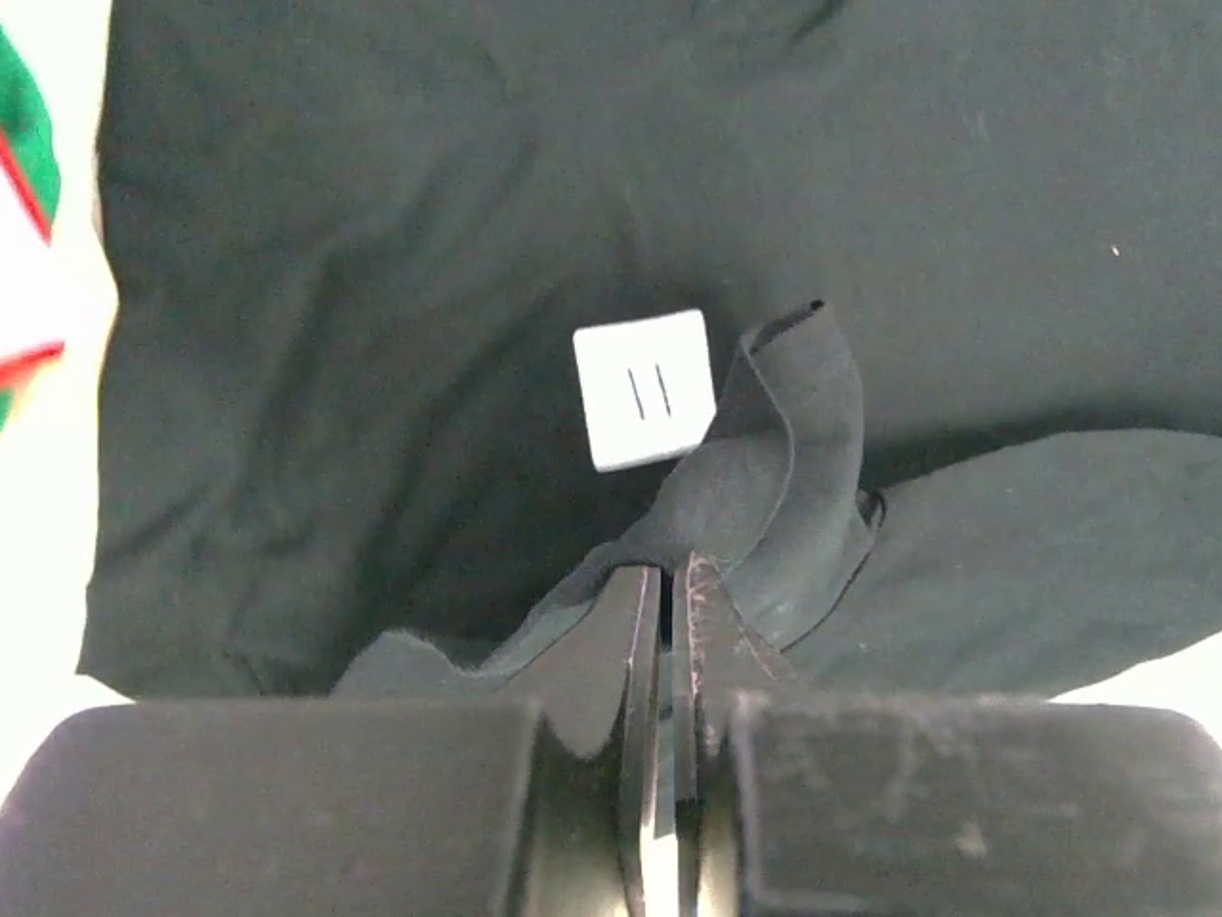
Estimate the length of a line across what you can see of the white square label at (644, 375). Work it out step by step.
Real size ≈ 5.2 cm
Edge pixels: (636, 322), (659, 459)
Apparent size = √((659 − 636)² + (459 − 322)²) = 139 px
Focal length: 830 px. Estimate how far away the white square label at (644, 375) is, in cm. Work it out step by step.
Depth = focal length × real size / apparent size = 830 × 5.2 / 139 = 31.1 cm
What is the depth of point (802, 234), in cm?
31.4
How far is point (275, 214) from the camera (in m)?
0.250
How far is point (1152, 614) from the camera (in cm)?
41.7
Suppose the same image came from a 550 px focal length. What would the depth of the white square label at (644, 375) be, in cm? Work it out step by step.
Depth = focal length × real size / apparent size = 550 × 5.2 / 139 = 20.6 cm
